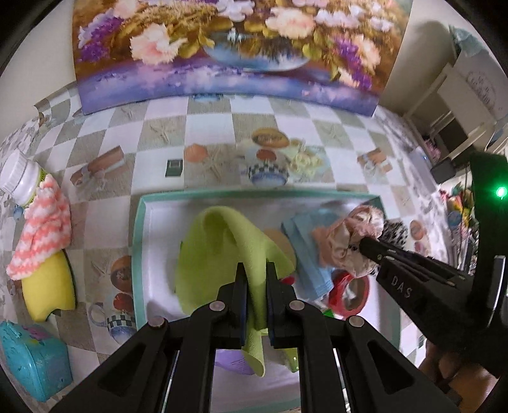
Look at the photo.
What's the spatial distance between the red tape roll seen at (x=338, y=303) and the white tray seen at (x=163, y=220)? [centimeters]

roughly 20.5 cm

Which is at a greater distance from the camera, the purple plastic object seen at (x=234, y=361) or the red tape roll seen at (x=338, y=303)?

the red tape roll

